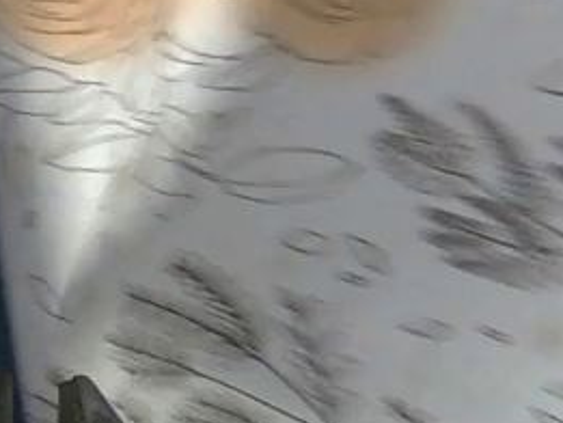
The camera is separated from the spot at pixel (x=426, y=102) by 138 mm.
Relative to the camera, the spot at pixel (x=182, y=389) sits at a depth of 161 mm.
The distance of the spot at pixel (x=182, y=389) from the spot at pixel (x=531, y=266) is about 58 mm.
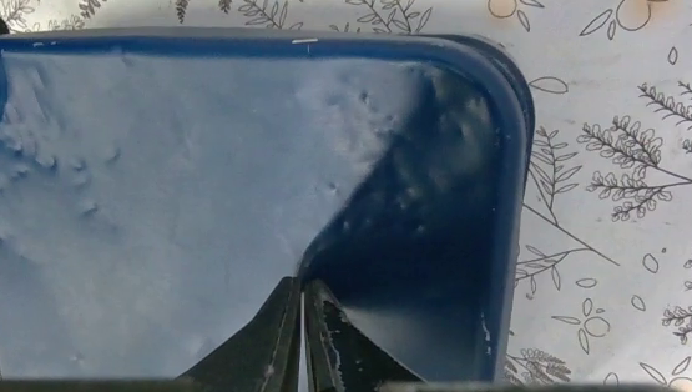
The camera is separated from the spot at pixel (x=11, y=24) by 224 mm.
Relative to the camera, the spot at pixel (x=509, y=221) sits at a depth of 128 mm.
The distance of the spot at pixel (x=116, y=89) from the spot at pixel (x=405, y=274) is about 94 mm.
